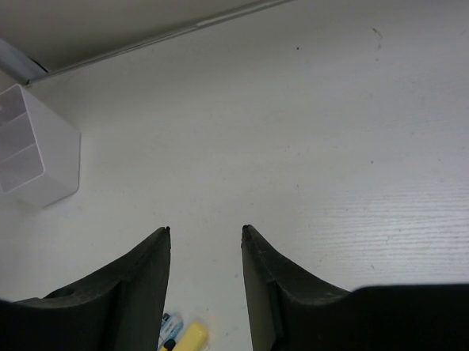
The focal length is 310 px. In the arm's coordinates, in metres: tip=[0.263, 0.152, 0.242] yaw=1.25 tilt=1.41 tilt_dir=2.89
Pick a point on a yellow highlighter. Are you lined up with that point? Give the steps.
Yellow highlighter: pixel (184, 348)
Where the gripper would land, going straight down: (300, 305)
Offset right in the picture ~ -0.128 m
Offset up in the picture ~ -0.036 m
Picture right, in the arm's axes = (cos(yaw), sin(yaw)) = (cos(1.25), sin(1.25)) = (0.315, 0.949)
Picture up, in the arm's axes = (-sin(yaw), cos(yaw)) = (-0.949, 0.315)
Move = offset right * picture right + offset up * picture up = -0.128 * (0.315, 0.949) + (-0.036) * (-0.949, 0.315) = (-0.006, -0.133) m
Target = tip + move = (0.263, 0.152) + (-0.006, -0.133) = (0.257, 0.019) m
Distance to move = sqrt((-0.006)**2 + (-0.133)**2) = 0.133 m
Lined up (within 0.02 m)? 0.133 >= 0.02, so no
